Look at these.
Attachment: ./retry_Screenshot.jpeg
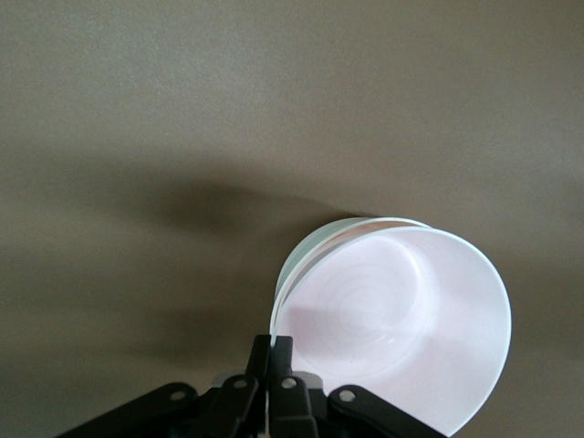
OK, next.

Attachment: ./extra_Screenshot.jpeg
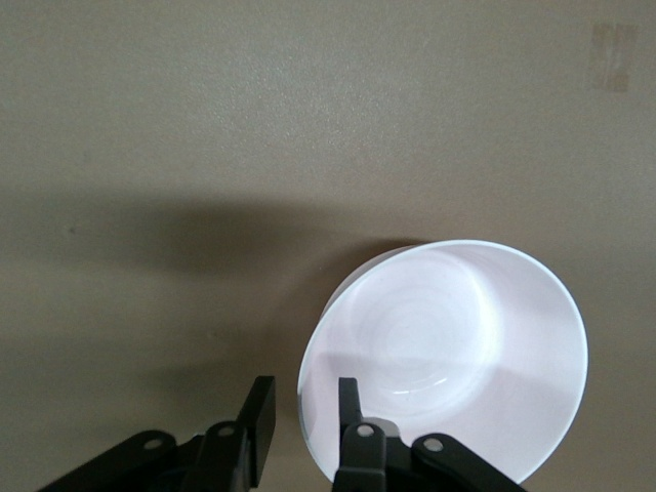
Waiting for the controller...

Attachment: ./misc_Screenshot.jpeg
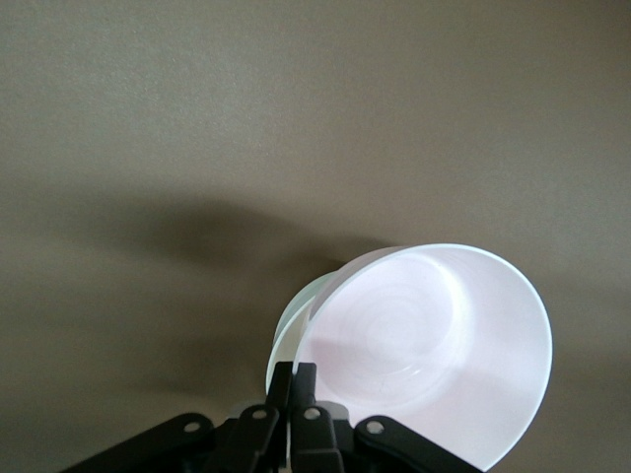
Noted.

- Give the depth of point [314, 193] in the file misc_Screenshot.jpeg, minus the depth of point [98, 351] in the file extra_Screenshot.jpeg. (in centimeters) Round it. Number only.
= 5
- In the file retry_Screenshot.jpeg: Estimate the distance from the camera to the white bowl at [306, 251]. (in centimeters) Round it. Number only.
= 19
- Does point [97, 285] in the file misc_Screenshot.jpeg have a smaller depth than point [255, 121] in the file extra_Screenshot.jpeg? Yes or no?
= no
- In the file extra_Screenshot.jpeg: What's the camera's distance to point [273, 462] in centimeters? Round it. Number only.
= 19
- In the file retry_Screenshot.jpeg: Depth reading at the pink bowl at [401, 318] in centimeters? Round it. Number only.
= 22
